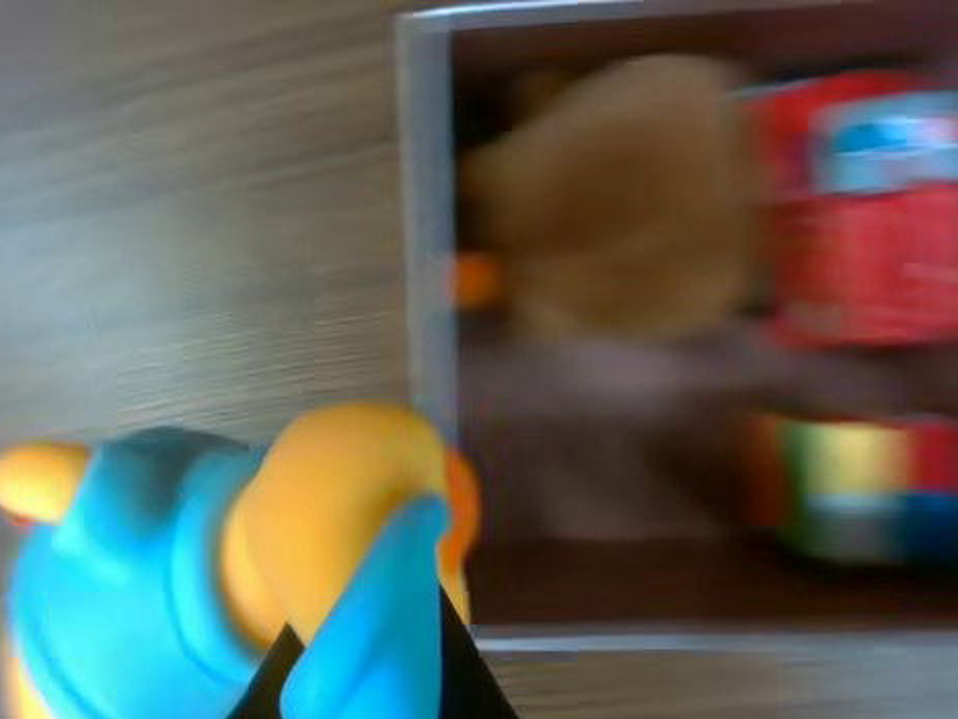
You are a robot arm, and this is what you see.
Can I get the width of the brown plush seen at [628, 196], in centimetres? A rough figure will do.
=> around 9 centimetres
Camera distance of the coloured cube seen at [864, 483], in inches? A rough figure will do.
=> around 9 inches
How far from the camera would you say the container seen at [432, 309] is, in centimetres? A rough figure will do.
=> around 20 centimetres
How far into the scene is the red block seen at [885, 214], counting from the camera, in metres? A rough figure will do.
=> around 0.21 metres
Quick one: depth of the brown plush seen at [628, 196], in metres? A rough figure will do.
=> around 0.20 metres
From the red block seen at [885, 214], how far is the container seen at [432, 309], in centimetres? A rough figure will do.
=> around 14 centimetres
